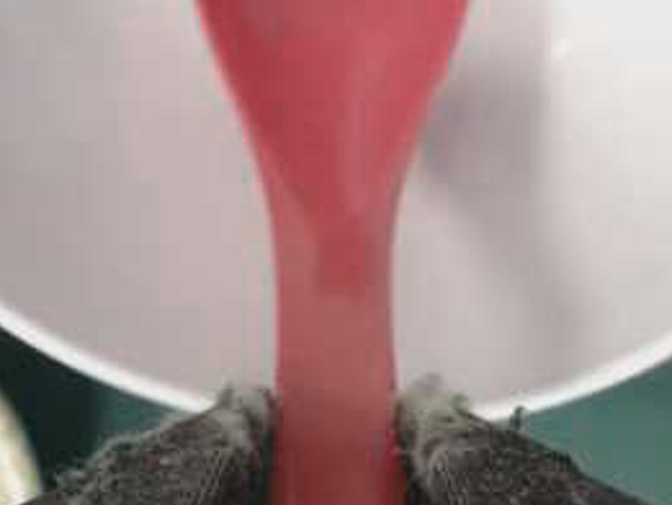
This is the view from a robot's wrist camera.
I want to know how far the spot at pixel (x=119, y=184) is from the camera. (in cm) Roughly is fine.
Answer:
It's 23 cm away.
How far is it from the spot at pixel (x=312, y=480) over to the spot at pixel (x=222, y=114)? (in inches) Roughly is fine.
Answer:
Best guess: 4 in.
